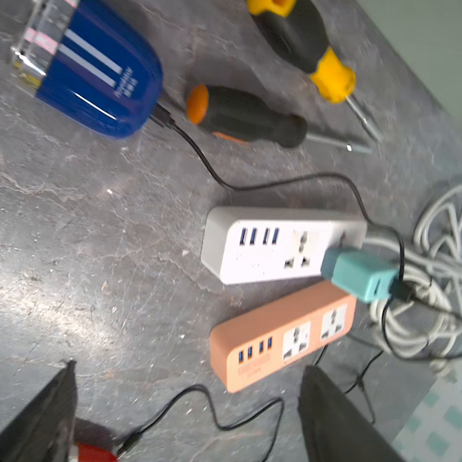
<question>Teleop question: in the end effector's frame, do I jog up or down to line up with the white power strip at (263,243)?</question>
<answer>down</answer>
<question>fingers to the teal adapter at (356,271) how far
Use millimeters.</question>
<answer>~200 millimeters</answer>
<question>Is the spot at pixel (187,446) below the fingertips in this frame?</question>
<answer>yes</answer>
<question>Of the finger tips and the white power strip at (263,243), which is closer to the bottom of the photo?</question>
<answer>the finger tips</answer>
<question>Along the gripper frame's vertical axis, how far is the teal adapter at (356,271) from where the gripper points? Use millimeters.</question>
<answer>56 millimeters down</answer>
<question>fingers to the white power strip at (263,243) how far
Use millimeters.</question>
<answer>~154 millimeters</answer>
